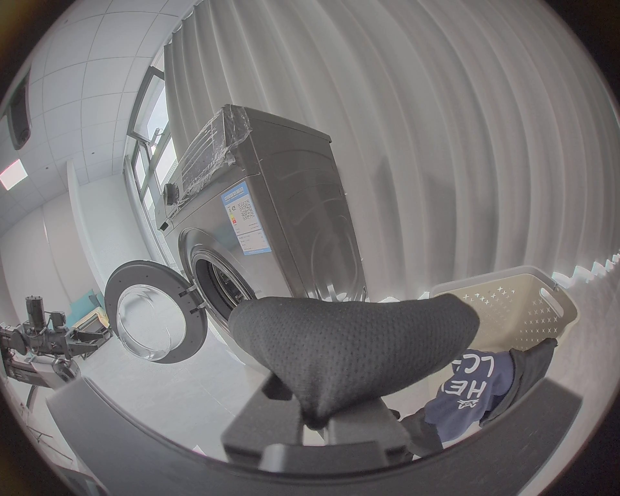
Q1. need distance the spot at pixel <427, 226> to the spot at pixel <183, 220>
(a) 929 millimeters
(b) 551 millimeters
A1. a

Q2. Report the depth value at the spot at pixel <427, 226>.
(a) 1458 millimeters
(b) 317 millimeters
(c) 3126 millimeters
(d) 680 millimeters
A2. d

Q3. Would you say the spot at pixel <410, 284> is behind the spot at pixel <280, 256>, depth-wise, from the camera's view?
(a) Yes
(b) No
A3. a

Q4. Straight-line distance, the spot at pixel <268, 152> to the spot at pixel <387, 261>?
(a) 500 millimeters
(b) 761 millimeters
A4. b

